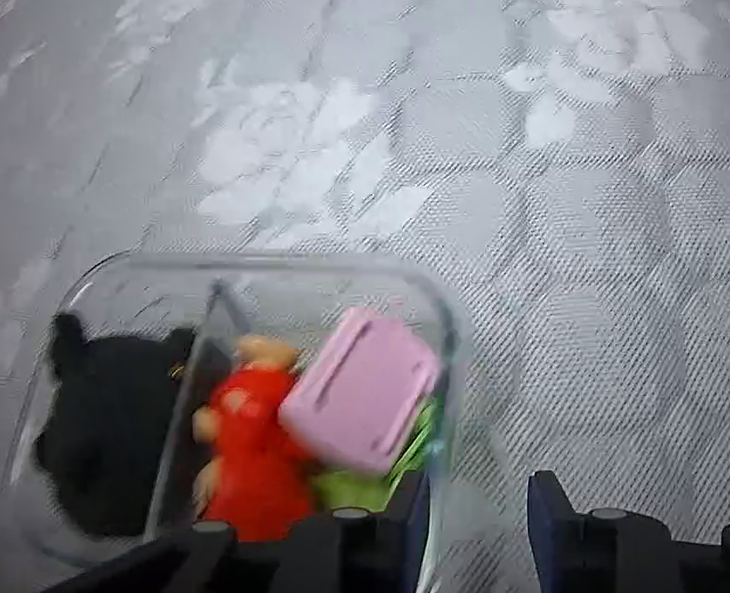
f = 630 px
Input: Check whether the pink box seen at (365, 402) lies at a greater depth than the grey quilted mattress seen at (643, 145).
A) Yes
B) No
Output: B
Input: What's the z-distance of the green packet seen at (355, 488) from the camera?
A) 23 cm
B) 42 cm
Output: A
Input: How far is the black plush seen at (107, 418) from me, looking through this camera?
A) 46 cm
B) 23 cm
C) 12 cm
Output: B
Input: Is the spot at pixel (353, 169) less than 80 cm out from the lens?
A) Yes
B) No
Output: A
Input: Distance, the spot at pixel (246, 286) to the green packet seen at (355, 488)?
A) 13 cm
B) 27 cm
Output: A
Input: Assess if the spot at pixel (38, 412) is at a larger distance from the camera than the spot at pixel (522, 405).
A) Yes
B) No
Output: A
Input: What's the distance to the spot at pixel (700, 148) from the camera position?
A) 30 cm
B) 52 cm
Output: A
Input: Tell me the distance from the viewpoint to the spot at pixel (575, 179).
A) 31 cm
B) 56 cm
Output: A
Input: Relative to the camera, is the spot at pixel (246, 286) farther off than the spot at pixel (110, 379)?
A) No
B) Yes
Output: B
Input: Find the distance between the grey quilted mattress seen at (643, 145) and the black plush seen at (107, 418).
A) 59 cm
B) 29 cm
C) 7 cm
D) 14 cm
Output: B
